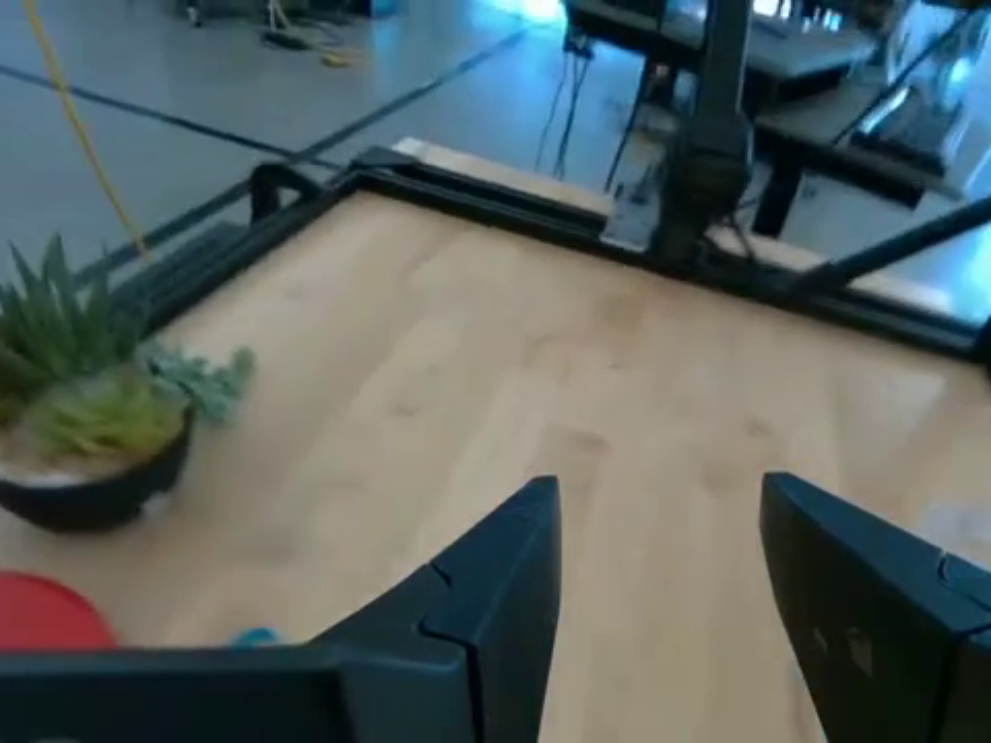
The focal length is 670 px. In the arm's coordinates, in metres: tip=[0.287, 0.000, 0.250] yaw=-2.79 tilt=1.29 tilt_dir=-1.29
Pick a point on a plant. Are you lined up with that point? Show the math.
Plant: pixel (46, 339)
Where the gripper would land if it went straight down: below the picture
Gap right in the picture ≈ -0.254 m
Gap up in the picture ≈ 0.202 m
Picture right, in the arm's axes = (cos(yaw), sin(yaw)) = (cos(-2.79), sin(-2.79)) = (-0.939, -0.344)
Picture up, in the arm's axes = (-sin(yaw), cos(yaw)) = (0.344, -0.939)
Move = gap right × picture right + gap up × picture up = -0.254 × (-0.939, -0.344) + 0.202 × (0.344, -0.939) = (0.308, -0.102) m
Target = tip + move = (0.287, 0.000) + (0.308, -0.102) = (0.595, -0.102) m
Length of the move = √(0.308² + (-0.102)²) = 0.324 m
Lined up (within 0.02 m)? 0.324 ≥ 0.02, so no
